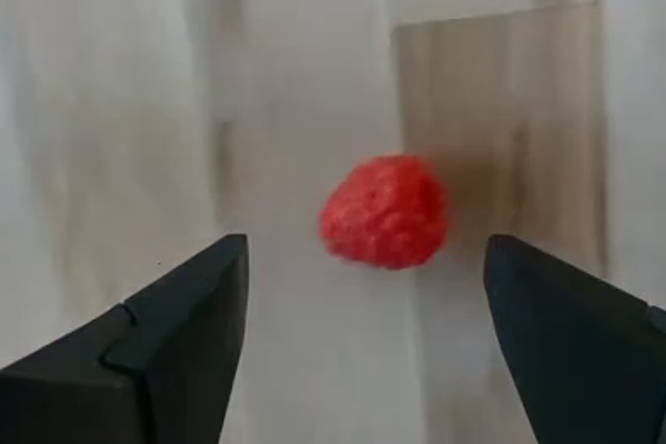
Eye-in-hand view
- width of the red berry: 25 millimetres
- the red berry depth (from camera): 106 millimetres
